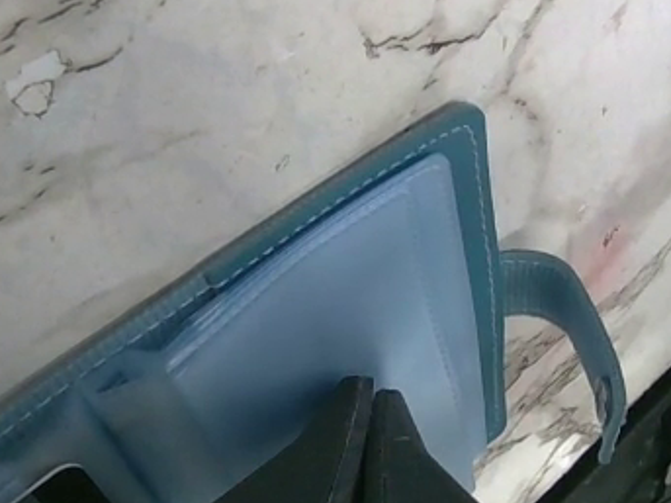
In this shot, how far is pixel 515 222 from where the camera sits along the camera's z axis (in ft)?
0.559

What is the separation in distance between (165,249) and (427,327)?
0.194 ft

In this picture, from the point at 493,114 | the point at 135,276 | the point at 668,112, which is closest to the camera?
the point at 135,276

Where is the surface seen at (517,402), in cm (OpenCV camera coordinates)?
(5.3, 4.4, 21.6)

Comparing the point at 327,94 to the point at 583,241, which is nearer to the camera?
the point at 327,94

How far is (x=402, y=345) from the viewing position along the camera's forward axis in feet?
0.485

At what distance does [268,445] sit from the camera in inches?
5.16

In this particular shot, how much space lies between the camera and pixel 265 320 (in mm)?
122

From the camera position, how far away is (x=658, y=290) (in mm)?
247

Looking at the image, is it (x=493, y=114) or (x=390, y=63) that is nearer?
(x=390, y=63)

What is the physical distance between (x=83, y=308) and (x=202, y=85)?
35mm

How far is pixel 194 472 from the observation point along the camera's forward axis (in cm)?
12.2

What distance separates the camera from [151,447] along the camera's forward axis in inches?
4.57

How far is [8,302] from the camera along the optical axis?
0.333ft

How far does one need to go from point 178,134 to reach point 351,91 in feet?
0.098

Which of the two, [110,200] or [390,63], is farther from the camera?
[390,63]

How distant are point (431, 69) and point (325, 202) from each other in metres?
0.029

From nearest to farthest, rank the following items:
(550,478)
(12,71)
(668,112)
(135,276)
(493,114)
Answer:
(12,71)
(135,276)
(493,114)
(668,112)
(550,478)

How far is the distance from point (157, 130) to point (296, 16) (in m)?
0.025

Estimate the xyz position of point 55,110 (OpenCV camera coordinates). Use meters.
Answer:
(-0.033, -0.016, 0.094)

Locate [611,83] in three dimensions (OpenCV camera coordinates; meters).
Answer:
(0.061, -0.037, 0.169)

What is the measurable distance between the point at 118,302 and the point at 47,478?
0.026m

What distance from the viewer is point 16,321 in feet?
0.339
